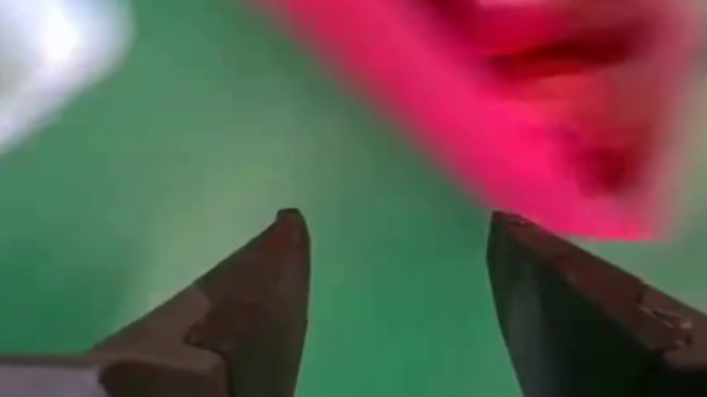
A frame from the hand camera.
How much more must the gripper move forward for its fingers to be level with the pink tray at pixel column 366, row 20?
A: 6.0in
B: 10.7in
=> A
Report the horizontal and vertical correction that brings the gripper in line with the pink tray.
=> 0.1in left and 0.8in up.
